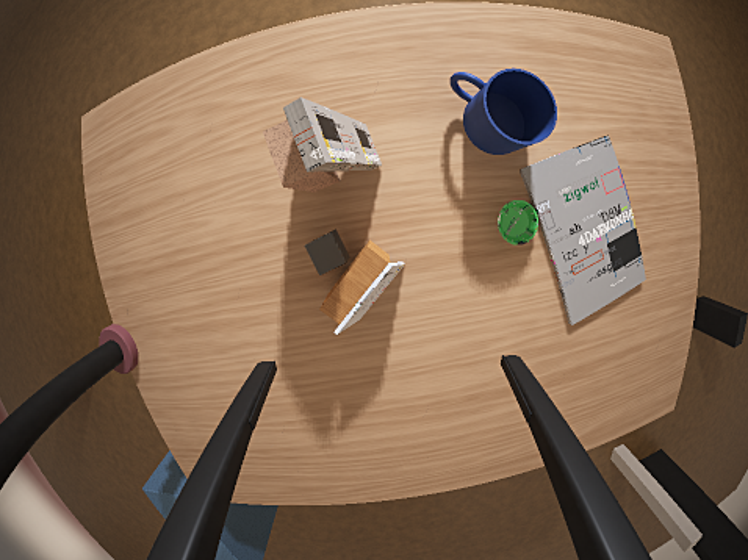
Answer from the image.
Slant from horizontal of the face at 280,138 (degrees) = 0°
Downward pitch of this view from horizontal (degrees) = 77°
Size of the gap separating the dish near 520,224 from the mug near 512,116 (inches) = 2.4 inches
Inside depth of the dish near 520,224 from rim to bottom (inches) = 0.4 inches
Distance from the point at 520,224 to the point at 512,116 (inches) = 5.9 inches
